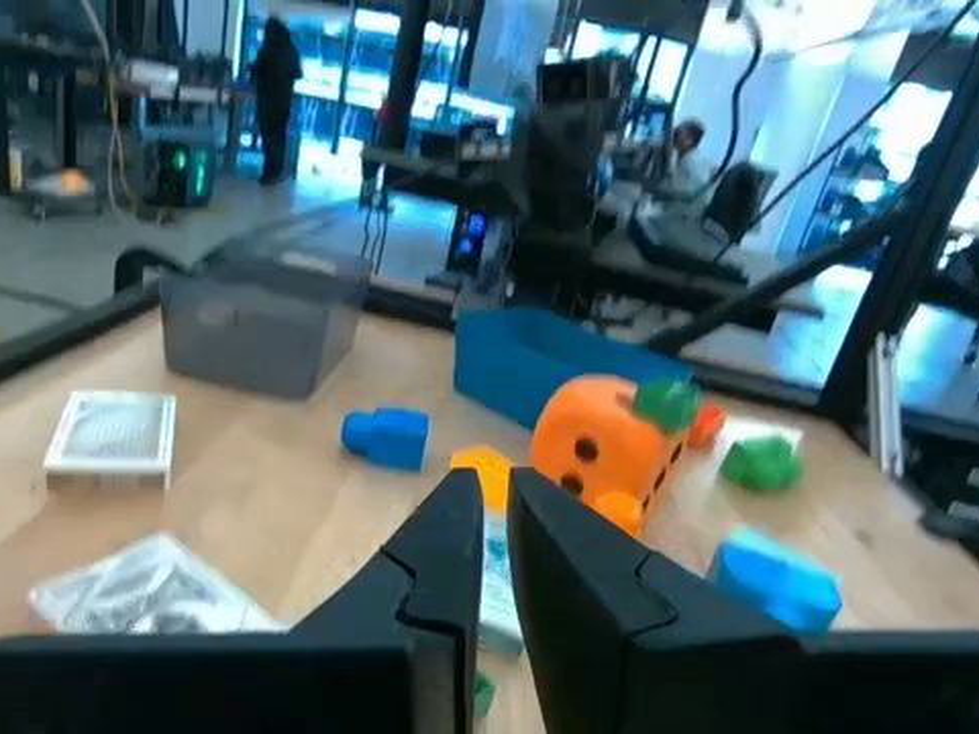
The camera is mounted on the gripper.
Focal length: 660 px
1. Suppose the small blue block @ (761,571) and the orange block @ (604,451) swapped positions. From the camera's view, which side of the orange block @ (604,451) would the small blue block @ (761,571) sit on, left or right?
left
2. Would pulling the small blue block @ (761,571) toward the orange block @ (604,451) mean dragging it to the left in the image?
yes
